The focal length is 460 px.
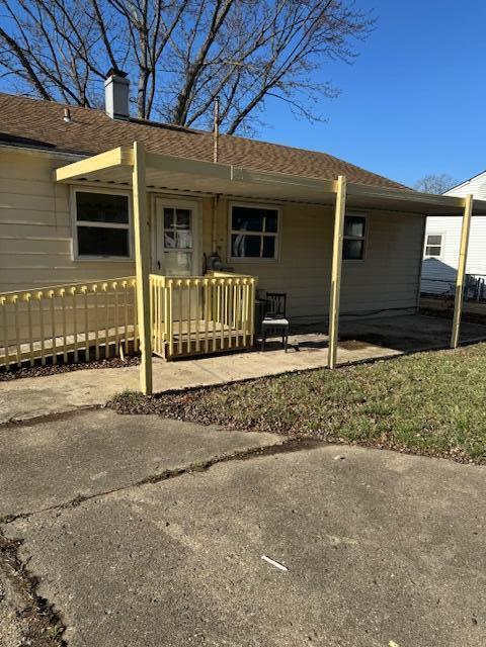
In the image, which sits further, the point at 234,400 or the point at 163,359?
the point at 163,359

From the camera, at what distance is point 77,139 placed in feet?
25.8

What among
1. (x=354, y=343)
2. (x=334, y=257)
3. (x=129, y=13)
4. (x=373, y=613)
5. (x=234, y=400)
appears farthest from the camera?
(x=129, y=13)

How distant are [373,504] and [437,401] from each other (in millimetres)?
2452

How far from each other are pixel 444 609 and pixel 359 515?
33.5 inches

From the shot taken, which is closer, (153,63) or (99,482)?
(99,482)

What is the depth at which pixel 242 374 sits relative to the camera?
625cm

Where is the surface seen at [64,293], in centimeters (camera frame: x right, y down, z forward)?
(-246, -41, 638)

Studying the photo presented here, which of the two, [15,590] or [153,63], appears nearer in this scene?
[15,590]

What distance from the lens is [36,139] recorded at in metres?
7.16

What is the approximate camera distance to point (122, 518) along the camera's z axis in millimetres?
2971

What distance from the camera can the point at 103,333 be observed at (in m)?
7.24

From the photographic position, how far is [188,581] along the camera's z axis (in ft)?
7.92

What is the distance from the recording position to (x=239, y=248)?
952cm

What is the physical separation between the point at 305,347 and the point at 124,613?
629 centimetres

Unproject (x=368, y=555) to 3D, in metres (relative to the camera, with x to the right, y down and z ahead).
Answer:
(0.72, 1.34, 2.68)

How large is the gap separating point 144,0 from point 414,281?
16461 mm

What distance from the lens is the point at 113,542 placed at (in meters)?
2.72

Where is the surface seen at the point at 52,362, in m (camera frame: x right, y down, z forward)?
(-2.71, 0.55, 6.57)

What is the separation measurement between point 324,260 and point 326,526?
853 centimetres

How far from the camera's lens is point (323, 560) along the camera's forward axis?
2.62 m

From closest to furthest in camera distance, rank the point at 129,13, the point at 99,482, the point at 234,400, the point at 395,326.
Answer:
the point at 99,482 → the point at 234,400 → the point at 395,326 → the point at 129,13

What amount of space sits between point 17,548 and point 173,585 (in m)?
0.97
